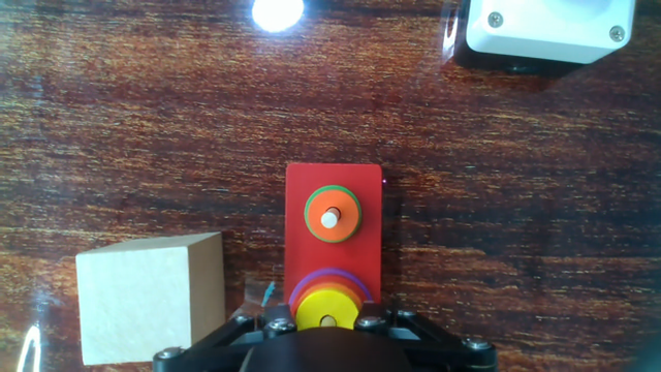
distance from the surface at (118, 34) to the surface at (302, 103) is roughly 0.127 metres
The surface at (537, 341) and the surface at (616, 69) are 0.175 metres apart.
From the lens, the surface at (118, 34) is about 0.303 metres away.
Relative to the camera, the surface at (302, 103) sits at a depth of 0.298 metres.
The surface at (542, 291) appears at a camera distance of 0.292 metres.
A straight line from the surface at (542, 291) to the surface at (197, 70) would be 0.259 metres long.
